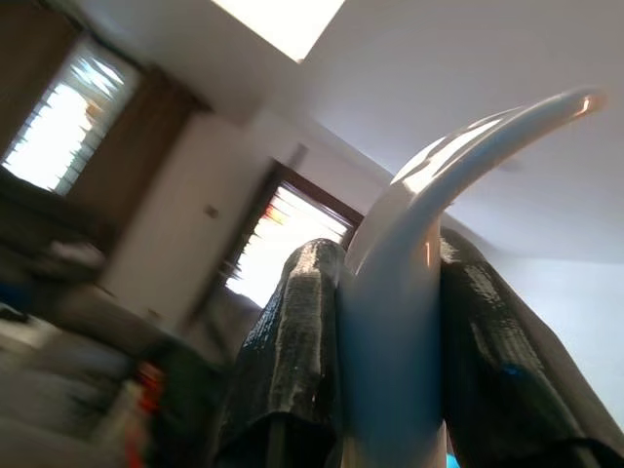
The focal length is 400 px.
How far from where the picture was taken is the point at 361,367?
2.70 inches

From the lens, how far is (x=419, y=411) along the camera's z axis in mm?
69

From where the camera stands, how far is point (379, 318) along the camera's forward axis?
67mm

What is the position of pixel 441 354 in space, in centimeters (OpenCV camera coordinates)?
(2.2, 2.2, 6.8)

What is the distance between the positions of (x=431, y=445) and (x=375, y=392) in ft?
0.05

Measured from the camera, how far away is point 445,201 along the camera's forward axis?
6.6 centimetres

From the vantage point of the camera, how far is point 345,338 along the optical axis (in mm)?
70

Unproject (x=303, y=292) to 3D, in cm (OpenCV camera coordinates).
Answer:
(-0.2, 1.1, 6.8)

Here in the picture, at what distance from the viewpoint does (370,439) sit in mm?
71

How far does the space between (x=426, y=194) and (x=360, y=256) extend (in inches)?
0.61

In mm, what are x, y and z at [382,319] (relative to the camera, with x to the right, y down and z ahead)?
(12, 15, 67)

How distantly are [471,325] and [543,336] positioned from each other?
10 millimetres

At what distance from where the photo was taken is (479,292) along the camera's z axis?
0.06 m

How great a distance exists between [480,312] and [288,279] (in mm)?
33

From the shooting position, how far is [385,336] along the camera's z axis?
6.7 centimetres

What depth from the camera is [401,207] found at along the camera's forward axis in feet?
0.22
